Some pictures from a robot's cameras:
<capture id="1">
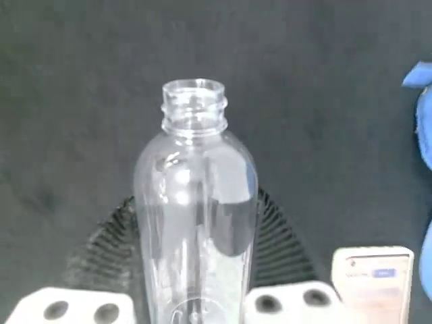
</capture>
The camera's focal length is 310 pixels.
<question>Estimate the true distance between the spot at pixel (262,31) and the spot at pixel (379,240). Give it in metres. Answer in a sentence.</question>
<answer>The distance separating the spot at pixel (262,31) and the spot at pixel (379,240) is roughly 0.190 m.</answer>
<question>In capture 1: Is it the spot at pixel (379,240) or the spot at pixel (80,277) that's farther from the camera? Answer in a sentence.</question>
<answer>Measured from the camera, the farther of the spot at pixel (379,240) and the spot at pixel (80,277) is the spot at pixel (379,240).</answer>
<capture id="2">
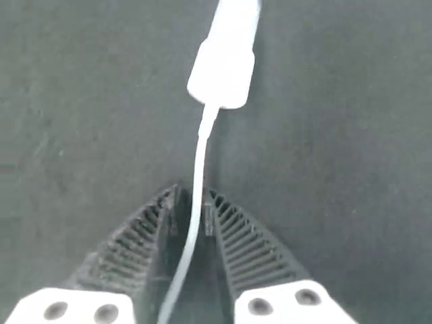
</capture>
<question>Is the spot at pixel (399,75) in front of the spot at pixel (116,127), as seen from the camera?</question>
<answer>no</answer>
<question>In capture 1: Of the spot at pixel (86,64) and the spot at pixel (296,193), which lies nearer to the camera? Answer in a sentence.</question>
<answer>The spot at pixel (86,64) and the spot at pixel (296,193) differ in depth, and the closer of them is the spot at pixel (86,64).</answer>
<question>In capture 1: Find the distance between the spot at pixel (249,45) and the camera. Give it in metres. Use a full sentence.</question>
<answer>The distance from the camera to the spot at pixel (249,45) comes out to 0.214 m.</answer>
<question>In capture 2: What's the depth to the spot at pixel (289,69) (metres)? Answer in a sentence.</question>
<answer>The camera sees the spot at pixel (289,69) at a depth of 0.146 m.</answer>
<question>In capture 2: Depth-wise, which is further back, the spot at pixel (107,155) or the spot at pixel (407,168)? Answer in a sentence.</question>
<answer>Comparing the spot at pixel (107,155) with the spot at pixel (407,168), the object at greater depth is the spot at pixel (407,168).</answer>
